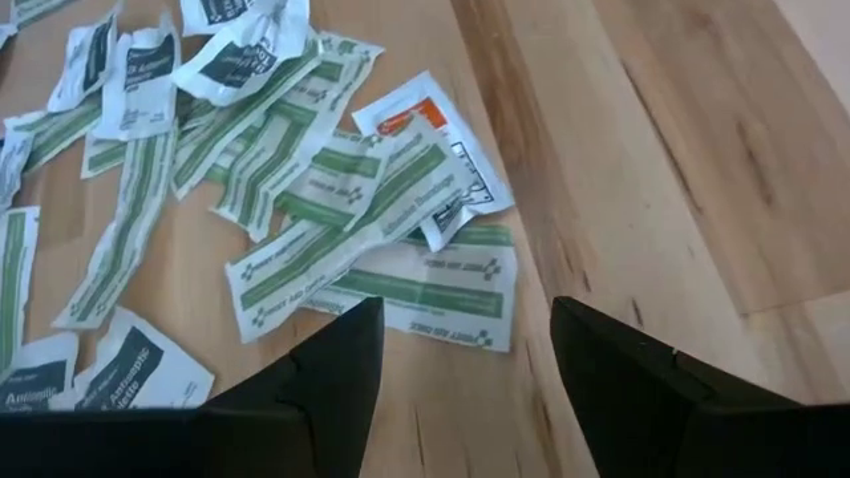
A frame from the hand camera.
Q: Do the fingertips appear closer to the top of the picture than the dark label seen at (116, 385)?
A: Yep
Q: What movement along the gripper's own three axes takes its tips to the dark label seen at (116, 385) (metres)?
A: 0.126 to the left, then 0.049 down, then 0.031 forward
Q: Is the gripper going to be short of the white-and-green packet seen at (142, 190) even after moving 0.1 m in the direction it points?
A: Nope
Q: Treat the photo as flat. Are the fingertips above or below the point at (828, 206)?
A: Below
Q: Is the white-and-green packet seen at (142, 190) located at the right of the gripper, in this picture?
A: Nope
